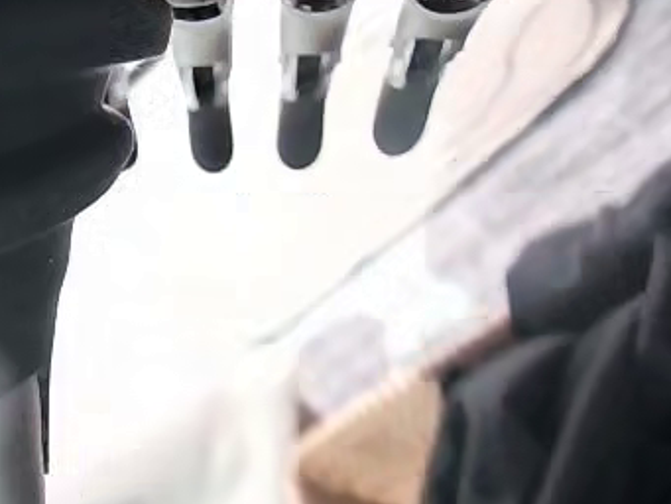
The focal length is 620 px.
From the lens, pixel x=115, y=12 is about 5.8 cm away.
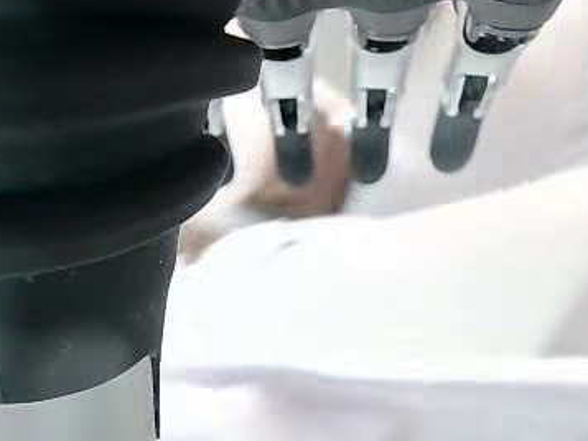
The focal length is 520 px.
From the lens, pixel x=175, y=33 is about 5.7 cm away.
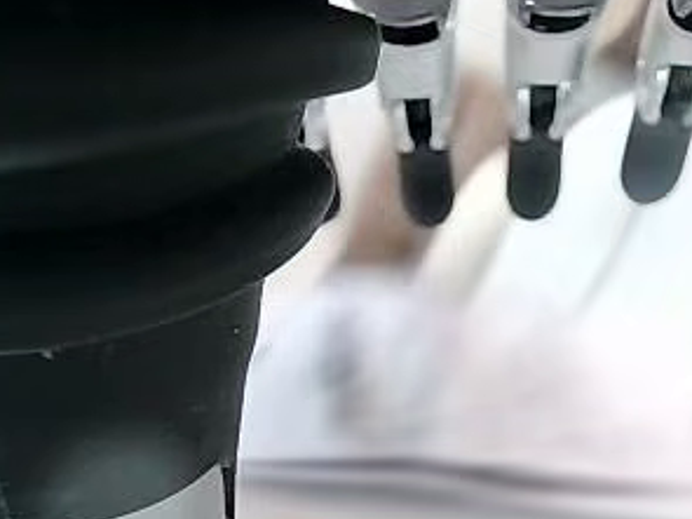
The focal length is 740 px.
From the lens, pixel x=245, y=158 is about 5.9 cm away.
